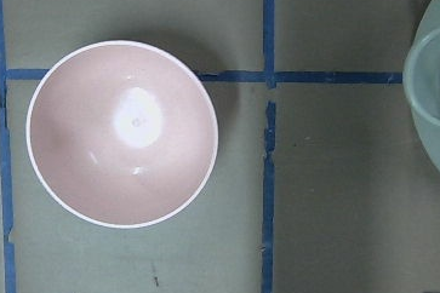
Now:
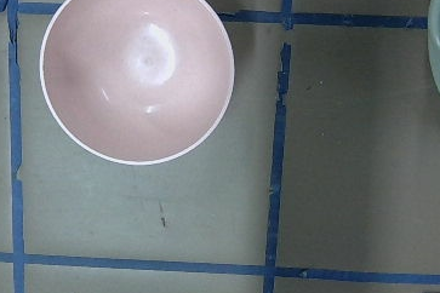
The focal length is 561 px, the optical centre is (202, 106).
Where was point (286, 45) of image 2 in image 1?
[271, 103]
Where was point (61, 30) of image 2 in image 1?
[47, 97]
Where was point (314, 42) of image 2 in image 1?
[298, 100]
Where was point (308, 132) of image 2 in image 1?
[296, 188]
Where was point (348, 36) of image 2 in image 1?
[331, 93]
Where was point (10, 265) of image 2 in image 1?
out of view
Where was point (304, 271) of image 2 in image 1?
out of view
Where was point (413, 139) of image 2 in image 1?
[402, 192]
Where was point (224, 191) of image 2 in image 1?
[215, 250]
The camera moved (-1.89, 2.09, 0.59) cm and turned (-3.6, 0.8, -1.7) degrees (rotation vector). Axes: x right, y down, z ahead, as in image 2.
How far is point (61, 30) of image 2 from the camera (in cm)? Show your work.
In image 1: (47, 97)
Lens distortion: small
Without the rotation = (47, 97) rotated by (3.6, -0.8, 1.7) degrees = (39, 57)
Parallax in y = 57 - 30 = 27 px
Pixels from centre = 57 - 106 = -49 px
Depth = (focal length * move down - pixels from centre * move ahead) / parallax = (561 * 2.09 - (-49) * 0.59) / 27 = (1172.49 - (-28.91)) / 27 = 1201.4 / 27 = 44.5 cm
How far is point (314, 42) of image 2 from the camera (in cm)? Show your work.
In image 1: (298, 100)
Lens distortion: small
Without the rotation = (298, 100) rotated by (3.6, -0.8, 1.7) degrees = (291, 67)
Parallax in y = 67 - 42 = 25 px
Pixels from centre = 67 - 106 = -39 px
Depth = (focal length * move down - pixels from centre * move ahead) / parallax = (561 * 2.09 - (-39) * 0.59) / 25 = (1172.49 - (-23.01)) / 25 = 1195.5 / 25 = 47.8 cm
